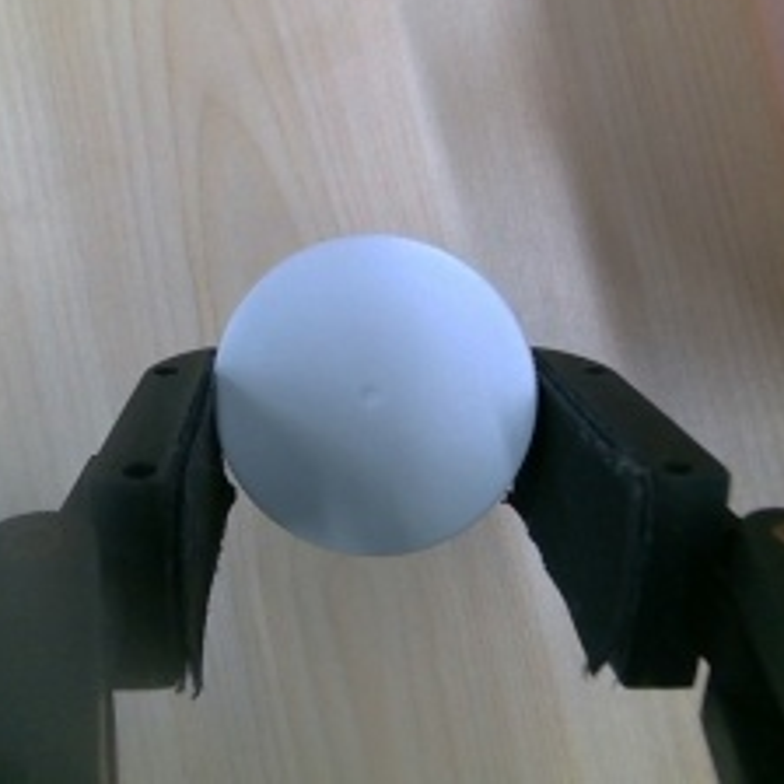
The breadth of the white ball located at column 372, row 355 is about 3.8 cm.
